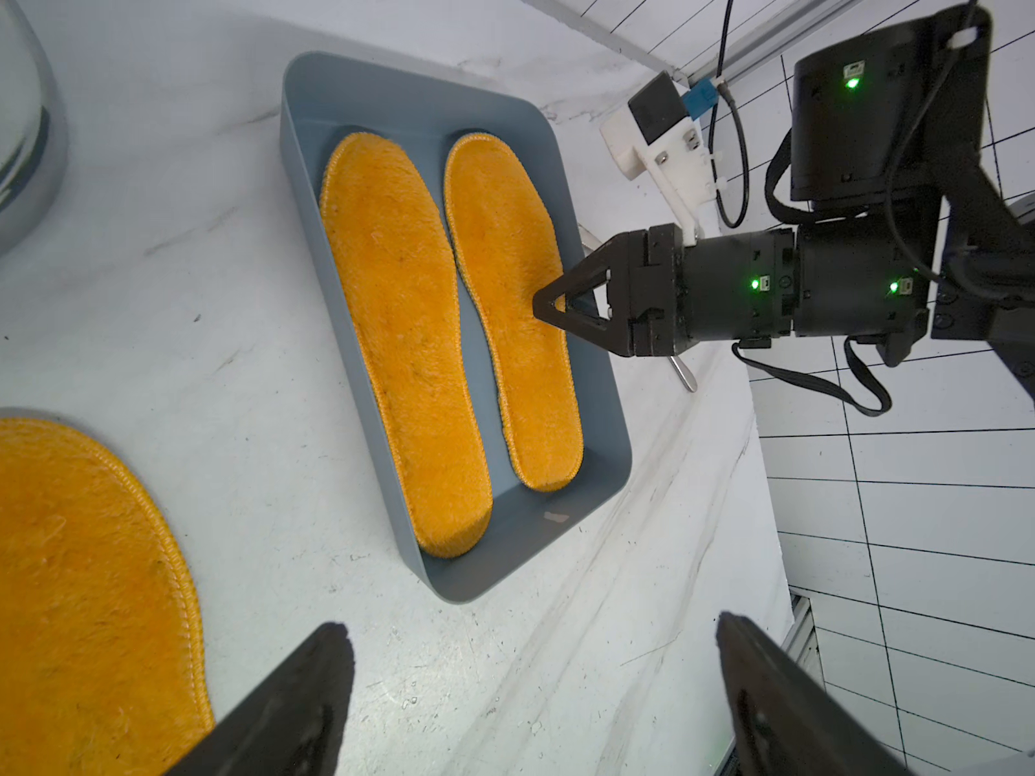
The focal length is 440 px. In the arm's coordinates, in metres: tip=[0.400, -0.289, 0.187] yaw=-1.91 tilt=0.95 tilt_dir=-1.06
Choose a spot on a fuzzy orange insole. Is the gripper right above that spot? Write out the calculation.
Fuzzy orange insole: at (379, 211)
Going straight down, the gripper lands at: (293, 548)
Offset right in the image ≈ 0.023 m
Offset up in the image ≈ 0.169 m
Image right, in the arm's axes = (cos(yaw), sin(yaw)) = (cos(-1.91), sin(-1.91)) = (-0.333, -0.943)
Image up, in the arm's axes = (-sin(yaw), cos(yaw)) = (0.943, -0.333)
Move = offset right · image right + offset up · image up = 0.023 · (-0.333, -0.943) + 0.169 · (0.943, -0.333) = (0.152, -0.078) m
New position = tip + move = (0.400, -0.289) + (0.152, -0.078) = (0.552, -0.367) m
Distance to move = √(0.152² + (-0.078)²) = 0.171 m
Lined up (within 0.02 m)? 0.171 ≥ 0.02, so no
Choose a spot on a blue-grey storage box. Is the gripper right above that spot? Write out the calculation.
Blue-grey storage box: at (344, 95)
Going straight down, the gripper lands at: (293, 548)
Offset right in the image ≈ -0.003 m
Offset up in the image ≈ 0.218 m
Image right, in the arm's axes = (cos(yaw), sin(yaw)) = (cos(-1.91), sin(-1.91)) = (-0.333, -0.943)
Image up, in the arm's axes = (-sin(yaw), cos(yaw)) = (0.943, -0.333)
Move = offset right · image right + offset up · image up = -0.003 · (-0.333, -0.943) + 0.218 · (0.943, -0.333) = (0.207, -0.070) m
New position = tip + move = (0.400, -0.289) + (0.207, -0.070) = (0.607, -0.359) m
Distance to move = √(0.207² + (-0.070)²) = 0.219 m
Lined up (within 0.02 m)? 0.219 ≥ 0.02, so no
